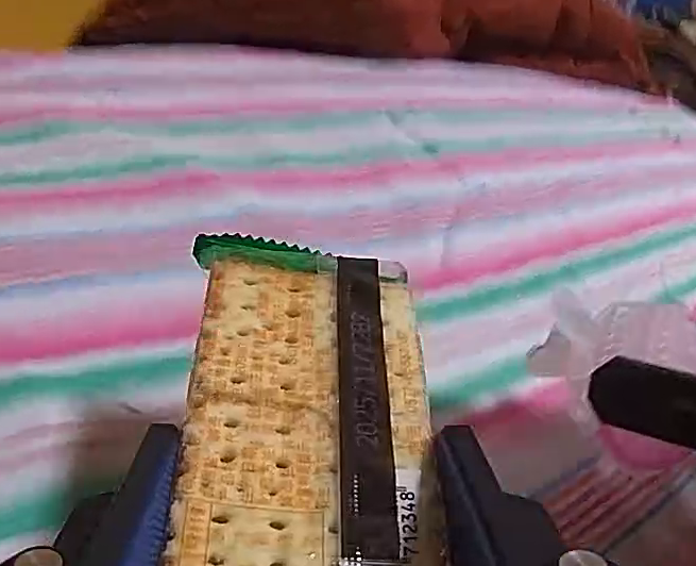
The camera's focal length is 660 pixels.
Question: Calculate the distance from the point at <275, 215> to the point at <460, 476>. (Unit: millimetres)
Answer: 225 millimeters

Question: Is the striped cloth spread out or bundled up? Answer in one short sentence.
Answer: The striped cloth is spread out.

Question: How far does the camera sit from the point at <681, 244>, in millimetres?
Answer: 412 millimeters

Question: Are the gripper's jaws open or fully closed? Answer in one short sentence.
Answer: The gripper's jaws are open, with one on each side of the packet.

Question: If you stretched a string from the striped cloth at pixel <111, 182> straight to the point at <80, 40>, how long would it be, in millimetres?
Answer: 301 millimeters

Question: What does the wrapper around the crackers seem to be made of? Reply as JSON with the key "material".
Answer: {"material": "plastic"}

